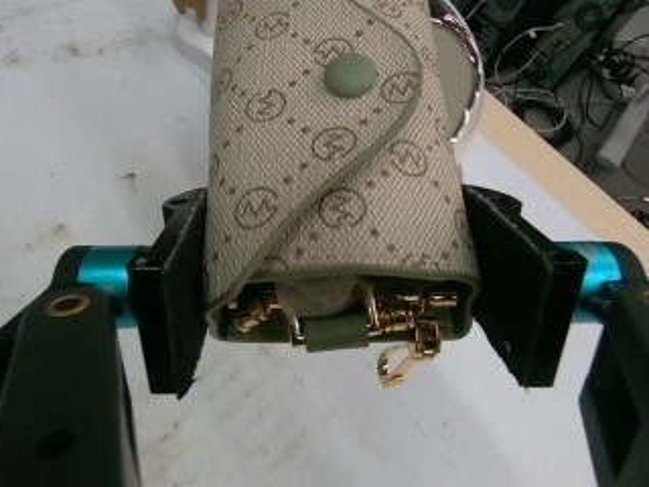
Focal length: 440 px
How far off is pixel (325, 248) from whoever took this picture?
~8.9 cm
whats closer to the camera pixel (201, 276) or pixel (23, 339)
Pixel (23, 339)
How much greater is the camera distance to pixel (503, 390) than to pixel (424, 124)?
~14.9 cm
Tell me how far into the scene the beige monogram key pouch seen at (333, 153) sits, measured from the camera.
~9.5 cm
Is pixel (25, 114) at less than 40 cm from the camera?
Yes
How far off is pixel (313, 323) from whoever took this picture?
~9.7 cm
How far do you reckon the beige monogram key pouch seen at (333, 153) is from pixel (503, 390)?
~20.8 cm
If you measured straight from pixel (25, 114) to pixel (201, 276) with a ruler, what would you get?
~24.8 cm
